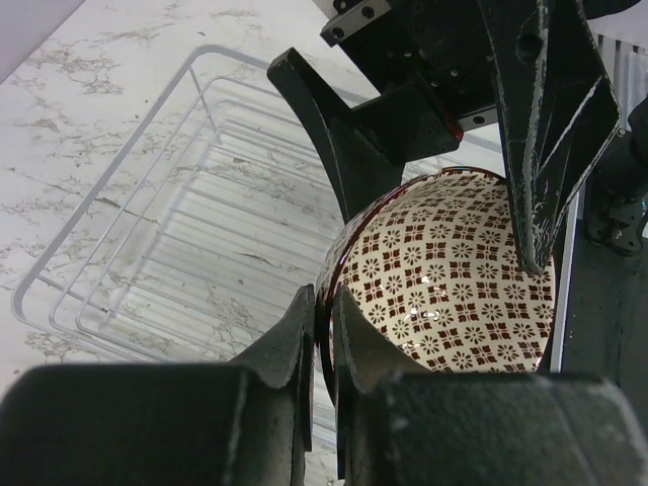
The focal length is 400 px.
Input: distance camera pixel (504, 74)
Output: Looks like 5.5 inches.
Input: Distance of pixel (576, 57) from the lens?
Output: Its depth is about 5.9 inches.
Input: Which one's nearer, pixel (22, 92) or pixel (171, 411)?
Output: Pixel (171, 411) is closer to the camera.
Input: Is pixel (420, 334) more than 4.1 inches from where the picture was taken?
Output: yes
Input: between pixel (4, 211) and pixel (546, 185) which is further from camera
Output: I'd go with pixel (4, 211).
